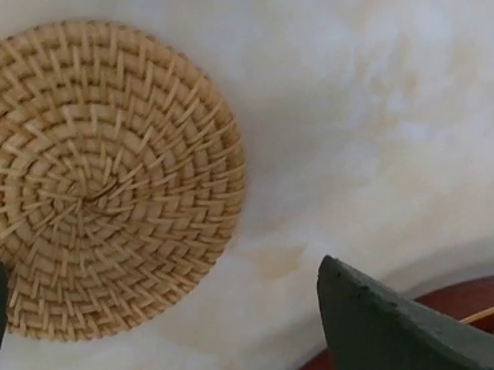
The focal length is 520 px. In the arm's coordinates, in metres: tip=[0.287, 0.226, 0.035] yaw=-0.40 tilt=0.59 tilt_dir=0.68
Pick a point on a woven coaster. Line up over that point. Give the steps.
Woven coaster: at (75, 159)
Going straight down, the gripper lands at: (149, 248)
Offset right in the image ≈ -0.021 m
Offset up in the image ≈ 0.030 m
Image right, in the arm's axes = (cos(yaw), sin(yaw)) = (cos(-0.40), sin(-0.40)) = (0.921, -0.389)
Image up, in the arm's axes = (-sin(yaw), cos(yaw)) = (0.389, 0.921)
Move = offset right * image right + offset up * image up = -0.021 * (0.921, -0.389) + 0.030 * (0.389, 0.921) = (-0.008, 0.036) m
Target = tip + move = (0.287, 0.226) + (-0.008, 0.036) = (0.279, 0.262) m
Length of the move = sqrt((-0.008)^2 + 0.036^2) = 0.037 m
Lined up before moving (within 0.02 m)? 0.037 >= 0.02, so no
